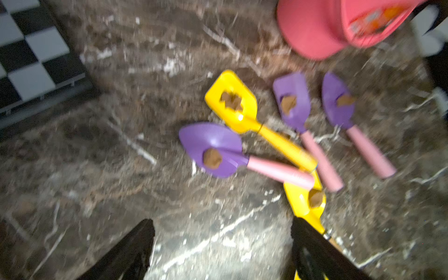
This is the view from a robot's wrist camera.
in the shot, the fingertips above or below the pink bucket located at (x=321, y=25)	Below.
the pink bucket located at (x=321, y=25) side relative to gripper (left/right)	Right.
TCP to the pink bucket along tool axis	24 cm.
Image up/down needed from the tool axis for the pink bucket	Up.
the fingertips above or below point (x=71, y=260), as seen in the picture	Above.
